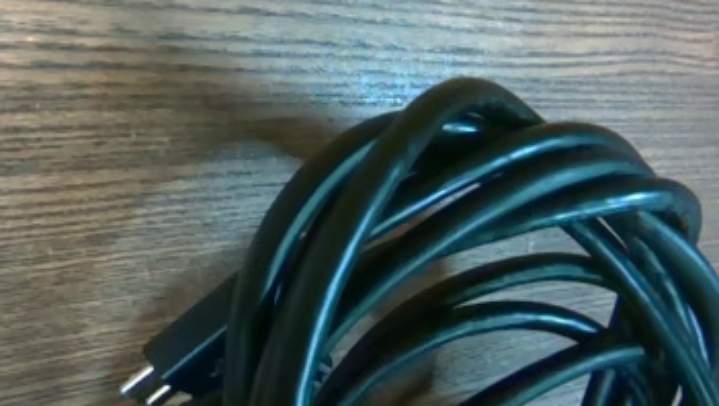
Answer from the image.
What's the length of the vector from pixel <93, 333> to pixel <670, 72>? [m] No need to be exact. approximately 0.19 m
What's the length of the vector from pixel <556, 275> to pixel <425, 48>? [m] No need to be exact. approximately 0.06 m
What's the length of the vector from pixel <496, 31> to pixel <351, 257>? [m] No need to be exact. approximately 0.10 m
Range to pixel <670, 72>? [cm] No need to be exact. approximately 22 cm
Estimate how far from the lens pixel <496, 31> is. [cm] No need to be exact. approximately 17 cm
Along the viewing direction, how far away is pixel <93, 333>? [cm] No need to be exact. approximately 12 cm
